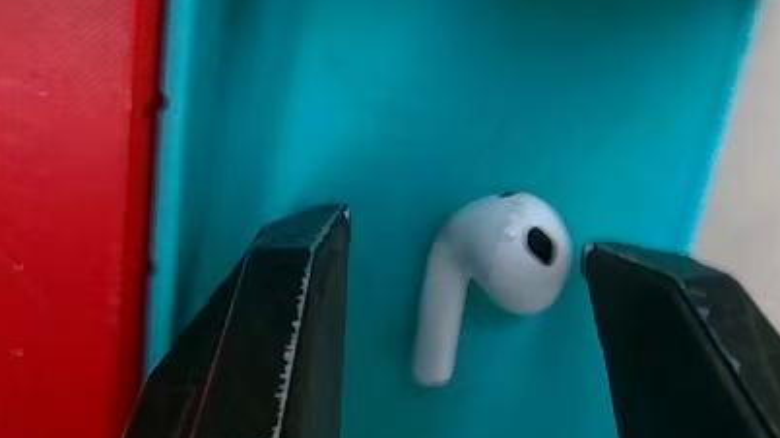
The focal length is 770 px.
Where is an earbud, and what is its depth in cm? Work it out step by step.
Location: (487, 268)
Edge pixels: (418, 321), (560, 217)
Apparent size = sqrt((560 - 418)**2 + (321 - 217)**2) = 176 px
Physical size ~ 2.5 cm
Depth = focal length * physical size / apparent size = 770 * 2.5 / 176 = 10.9 cm
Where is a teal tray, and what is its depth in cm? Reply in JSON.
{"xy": [313, 57], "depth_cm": 9.9}
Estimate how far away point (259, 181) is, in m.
0.102
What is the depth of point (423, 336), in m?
0.108
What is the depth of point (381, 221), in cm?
10.7
